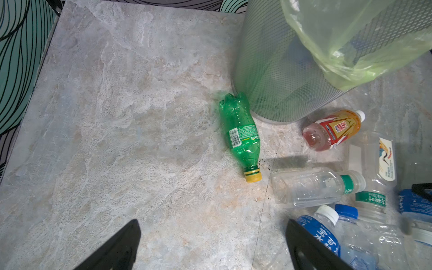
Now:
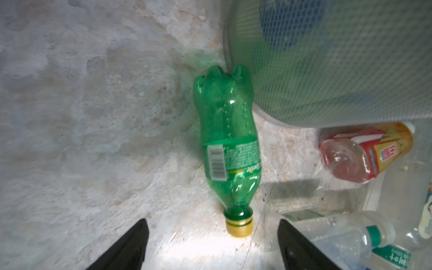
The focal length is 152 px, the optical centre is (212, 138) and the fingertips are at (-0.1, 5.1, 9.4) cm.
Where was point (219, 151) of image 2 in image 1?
[235, 131]
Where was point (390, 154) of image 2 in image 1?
[342, 127]
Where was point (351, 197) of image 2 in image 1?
[336, 167]
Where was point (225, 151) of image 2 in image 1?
[238, 130]
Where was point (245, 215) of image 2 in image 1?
[255, 168]
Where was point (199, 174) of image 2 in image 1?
[226, 154]
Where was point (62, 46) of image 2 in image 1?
[156, 98]
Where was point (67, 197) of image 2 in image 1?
[159, 168]
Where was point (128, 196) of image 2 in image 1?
[188, 167]
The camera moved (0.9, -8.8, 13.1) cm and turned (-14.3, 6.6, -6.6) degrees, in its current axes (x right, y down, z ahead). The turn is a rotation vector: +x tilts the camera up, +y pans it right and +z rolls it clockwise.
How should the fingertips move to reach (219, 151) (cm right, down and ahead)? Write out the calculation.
Same point in image 1: (235, 131)
Lens distortion: small
With the camera's turn undone = (235, 131) rotated by (14.3, -6.6, 6.6) degrees = (221, 94)
Shift in y = 94 - 151 = -57 px
Pixels from centre = 94 - 138 = -44 px
Depth = (focal length * move down - pixels from centre * move ahead) / shift = (152 * (-8.8) - (-44) * 13.1) / (-57) = (-1337.6 - (-576.4)) / (-57) = -761.2 / (-57) = 13.4 cm
Right of the camera = (x - centre x) * depth / focal length = (219 - 212) * 13.4 / 152 = 0.6 cm
Down from the camera = (y - centre y) * depth / focal length = (151 - 138) * 13.4 / 152 = 1.1 cm
From the fingertips = (right, down, depth) - fingertips = (0.6, 1.1, 13.4) - (-0.1, 5.1, 9.4) = (0.7, -4.0, 4.0) cm
If I closed now, would that point be between the fingertips? no
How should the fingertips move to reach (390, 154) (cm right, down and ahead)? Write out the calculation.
Same point in image 1: (342, 127)
Lens distortion: small
With the camera's turn undone = (342, 127) rotated by (14.3, -6.6, 6.6) degrees = (321, 104)
Shift in x = 321 - 390 = -69 px
Pixels from centre = 321 - 212 = 109 px
Depth = (focal length * move right - pixels from centre * move ahead) / shift = (152 * 0.9 - 109 * 13.1) / (-69) = (136.8 - 1427.9) / (-69) = -1291.1 / (-69) = 18.7 cm
Right of the camera ~ 22.0 cm
Down from the camera ~ 1.7 cm
From the fingertips = (right, down, depth) - fingertips = (22.0, 1.7, 18.7) - (-0.1, 5.1, 9.4) = (22.1, -3.4, 9.3) cm
If I closed now, would that point be between the fingertips? no
